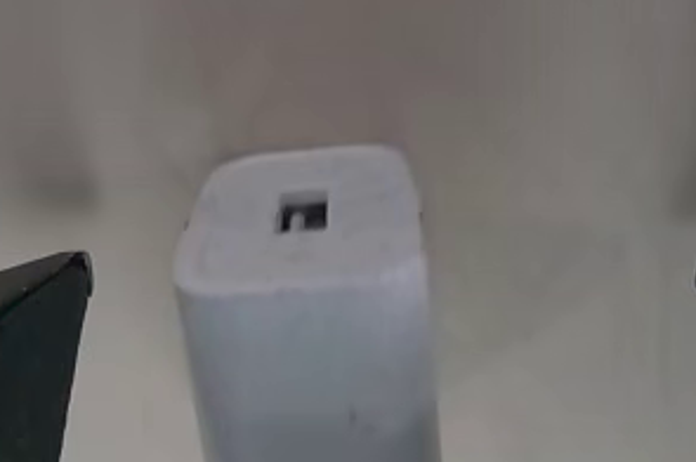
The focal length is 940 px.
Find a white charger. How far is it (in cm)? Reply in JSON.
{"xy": [319, 439], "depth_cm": 9.5}
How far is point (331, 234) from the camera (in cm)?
9.7
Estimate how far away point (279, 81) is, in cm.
11.0
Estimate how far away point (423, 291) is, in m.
0.09
